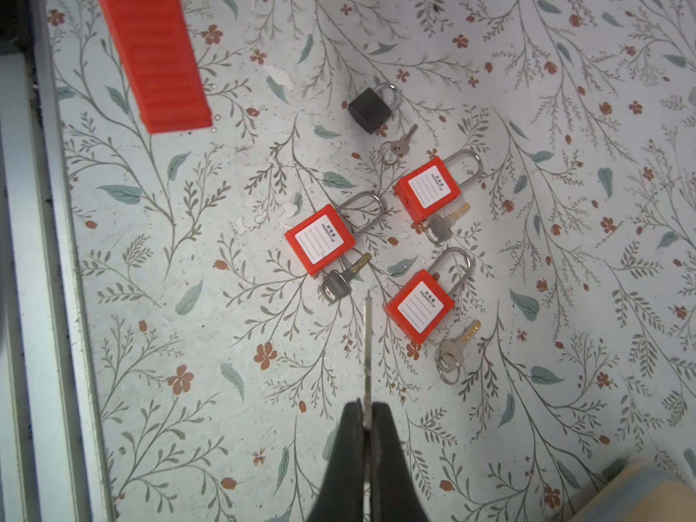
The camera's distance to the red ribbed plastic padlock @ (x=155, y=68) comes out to 90 millimetres.
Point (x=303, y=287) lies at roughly 251 millimetres from the camera.
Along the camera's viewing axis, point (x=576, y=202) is 282 millimetres out.
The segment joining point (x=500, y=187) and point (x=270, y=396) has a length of 272 millimetres.
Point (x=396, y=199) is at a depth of 268 millimetres.
